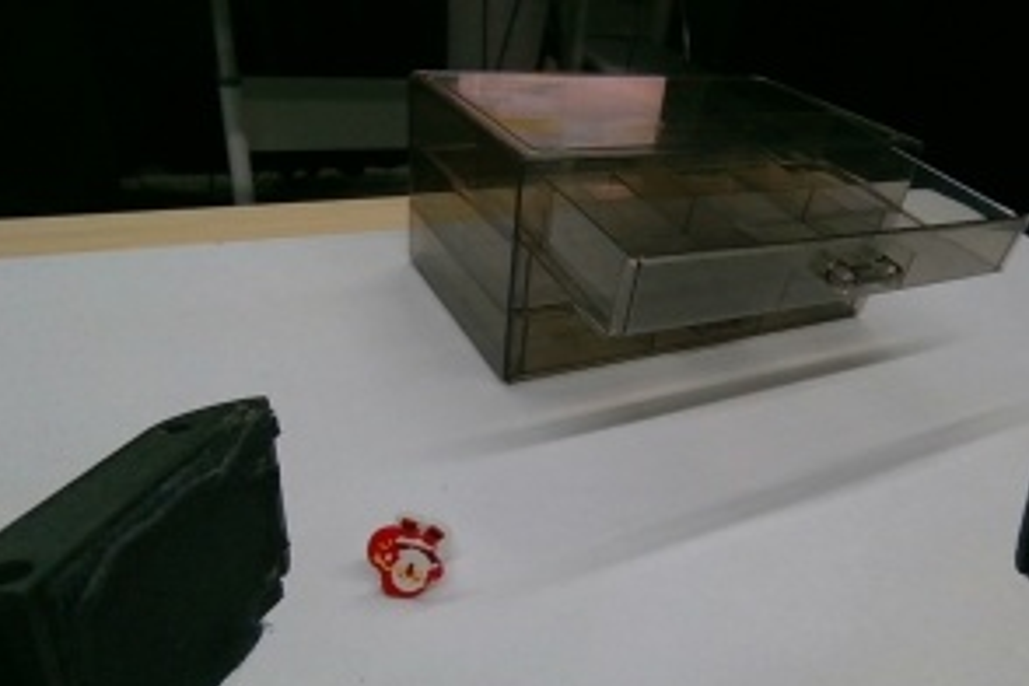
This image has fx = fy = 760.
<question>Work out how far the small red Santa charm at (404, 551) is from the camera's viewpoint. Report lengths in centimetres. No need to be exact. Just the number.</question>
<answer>24</answer>
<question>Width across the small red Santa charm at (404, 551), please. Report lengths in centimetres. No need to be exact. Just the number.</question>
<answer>2</answer>
